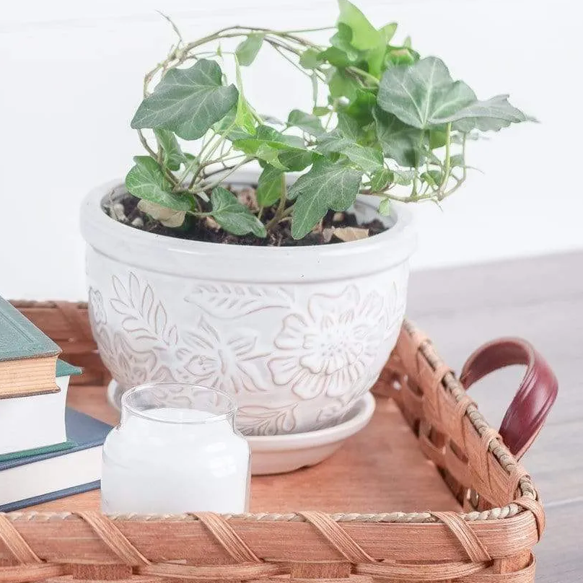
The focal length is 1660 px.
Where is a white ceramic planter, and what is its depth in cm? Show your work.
Location: (249, 314)
Edges: (91, 295), (397, 332)
Size in pixels = sqrt((397 - 91)**2 + (332 - 295)**2) = 308 px
Actual size ~ 14.9 cm
Distance from the camera = focal length * actual size / size in pixels = 1660 * 14.9 / 308 = 80.3 cm
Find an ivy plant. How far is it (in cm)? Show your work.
Location: (317, 143)
Edges: (144, 143), (524, 114)
Size in pixels = sqrt((524 - 144)**2 + (143 - 114)**2) = 381 px
Actual size ~ 18.5 cm
Distance from the camera = focal length * actual size / size in pixels = 1660 * 18.5 / 381 = 80.6 cm
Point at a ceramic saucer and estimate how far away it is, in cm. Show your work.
Location: (296, 444)
Edges: (110, 402), (359, 431)
Size in pixels = sqrt((359 - 110)**2 + (431 - 402)**2) = 251 px
Actual size ~ 12.7 cm
Distance from the camera = focal length * actual size / size in pixels = 1660 * 12.7 / 251 = 84.0 cm
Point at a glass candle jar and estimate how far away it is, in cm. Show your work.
Location: (174, 453)
Edges: (102, 457), (249, 449)
Size in pixels = sqrt((249 - 102)**2 + (457 - 449)**2) = 147 px
Actual size ~ 6.5 cm
Distance from the camera = focal length * actual size / size in pixels = 1660 * 6.5 / 147 = 73.4 cm
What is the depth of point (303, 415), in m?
0.826
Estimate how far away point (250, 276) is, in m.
0.779
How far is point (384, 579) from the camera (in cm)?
71.3
